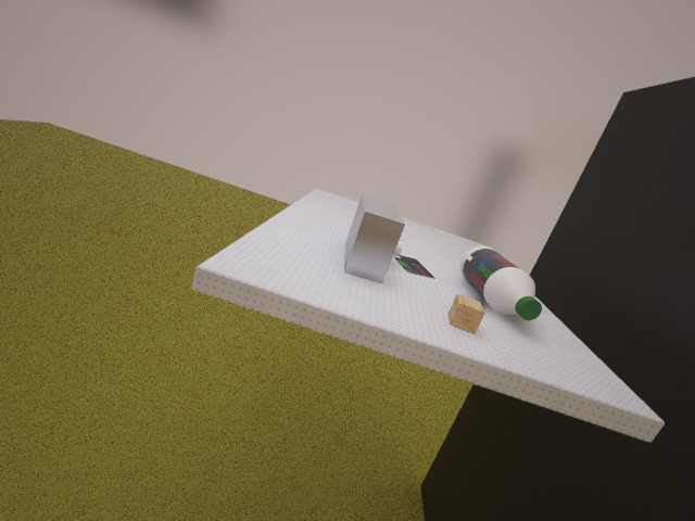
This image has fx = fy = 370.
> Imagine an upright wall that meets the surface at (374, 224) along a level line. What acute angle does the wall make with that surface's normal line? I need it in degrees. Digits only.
90
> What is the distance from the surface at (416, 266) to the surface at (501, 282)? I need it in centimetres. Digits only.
15.5
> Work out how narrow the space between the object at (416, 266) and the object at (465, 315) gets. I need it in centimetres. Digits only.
13.1
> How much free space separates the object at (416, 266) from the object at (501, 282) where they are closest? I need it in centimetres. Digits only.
5.4
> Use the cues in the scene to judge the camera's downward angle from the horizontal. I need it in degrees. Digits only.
18
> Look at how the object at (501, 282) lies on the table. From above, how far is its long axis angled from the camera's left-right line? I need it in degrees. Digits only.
86
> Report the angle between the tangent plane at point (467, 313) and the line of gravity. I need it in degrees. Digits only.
1
